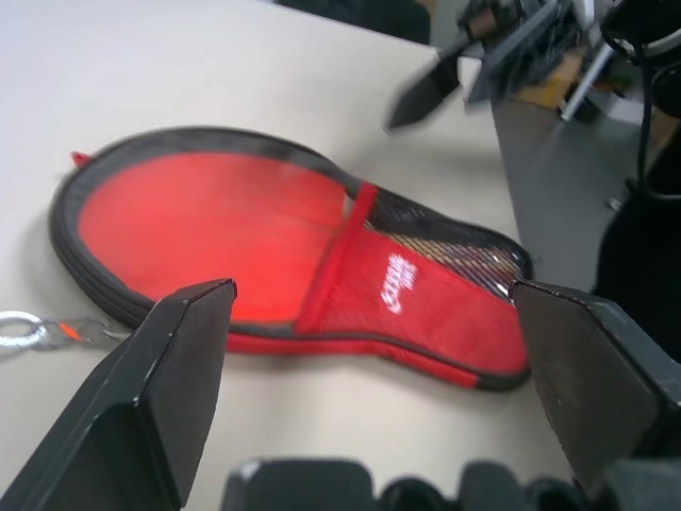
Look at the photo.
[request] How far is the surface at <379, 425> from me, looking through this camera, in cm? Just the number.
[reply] 19.3
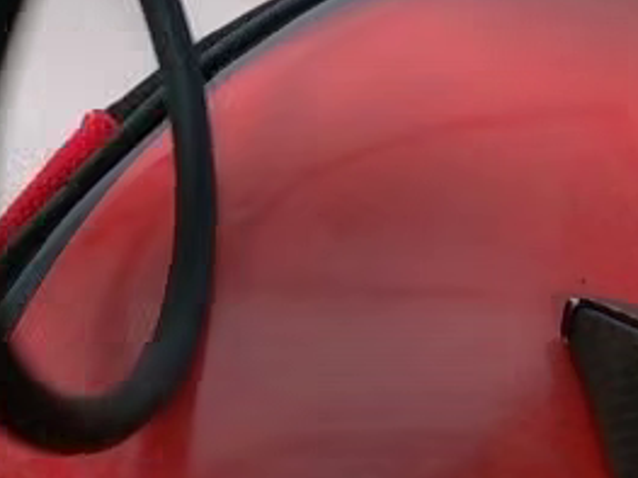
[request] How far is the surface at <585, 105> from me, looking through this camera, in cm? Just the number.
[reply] 13.3
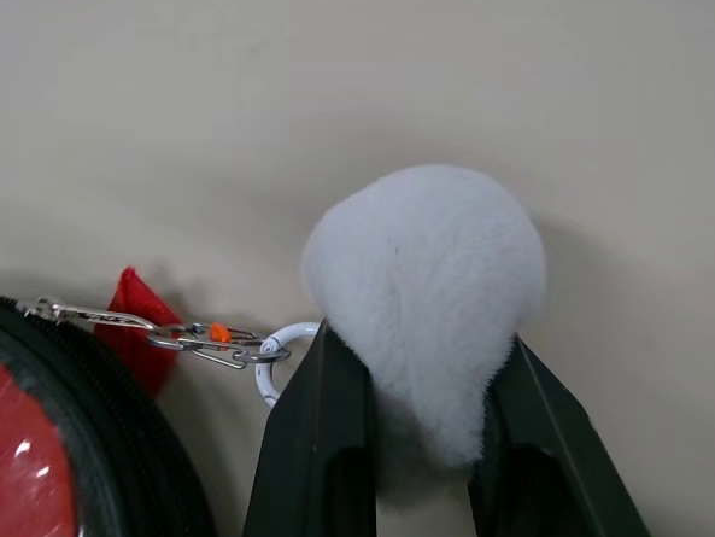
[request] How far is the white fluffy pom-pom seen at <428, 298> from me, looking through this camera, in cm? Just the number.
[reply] 6.6
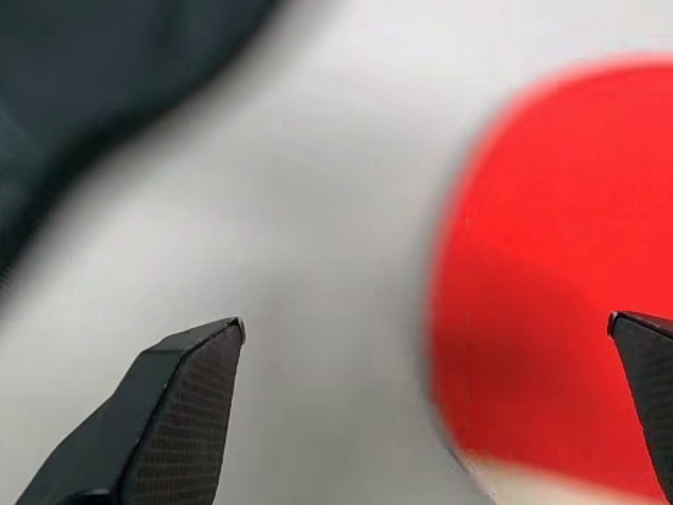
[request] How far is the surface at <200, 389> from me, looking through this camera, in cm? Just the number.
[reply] 8.2
